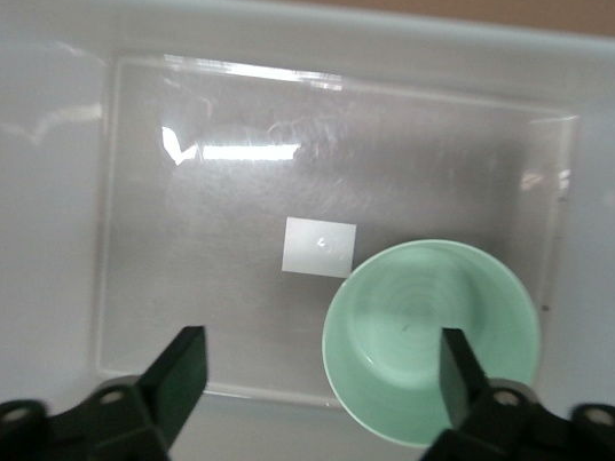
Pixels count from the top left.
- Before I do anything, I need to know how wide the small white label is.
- around 4.4 cm
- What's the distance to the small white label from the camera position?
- around 28.7 cm
